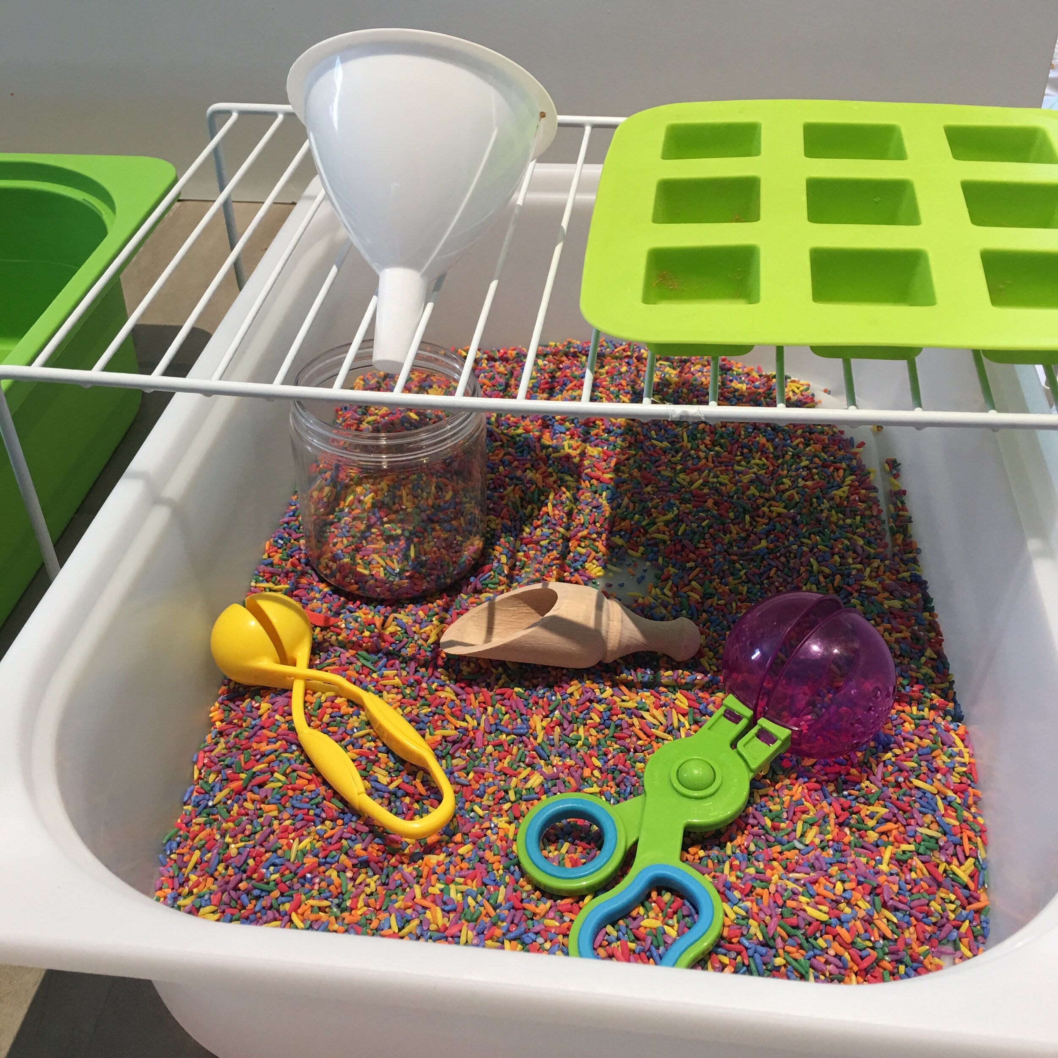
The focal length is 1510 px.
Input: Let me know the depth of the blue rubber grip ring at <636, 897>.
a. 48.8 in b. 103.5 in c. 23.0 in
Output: c
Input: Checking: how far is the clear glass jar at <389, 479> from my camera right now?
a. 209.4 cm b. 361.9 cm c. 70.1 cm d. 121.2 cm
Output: c
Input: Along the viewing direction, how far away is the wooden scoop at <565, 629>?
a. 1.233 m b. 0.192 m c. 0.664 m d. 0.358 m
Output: c
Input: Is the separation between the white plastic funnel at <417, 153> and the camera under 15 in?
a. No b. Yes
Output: a
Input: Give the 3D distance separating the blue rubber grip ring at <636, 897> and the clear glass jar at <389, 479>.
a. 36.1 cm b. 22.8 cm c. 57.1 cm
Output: b
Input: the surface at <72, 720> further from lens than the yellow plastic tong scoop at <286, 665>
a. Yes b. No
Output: b
